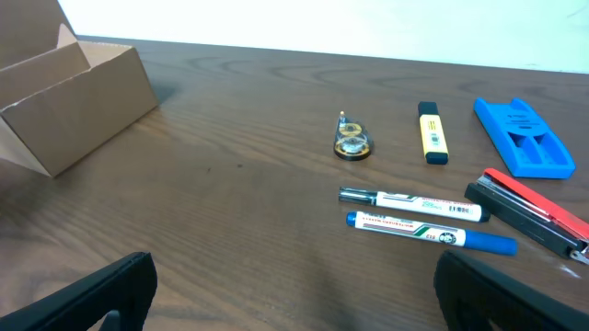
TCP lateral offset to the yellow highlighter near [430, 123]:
Right: 17.4 cm.
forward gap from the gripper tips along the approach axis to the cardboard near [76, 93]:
30.7 cm.
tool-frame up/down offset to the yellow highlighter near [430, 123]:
Down: 3.9 cm.
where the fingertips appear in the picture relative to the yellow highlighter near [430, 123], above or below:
Below.
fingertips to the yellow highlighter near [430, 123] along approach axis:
29.5 cm.
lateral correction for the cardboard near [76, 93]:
Left: 27.6 cm.
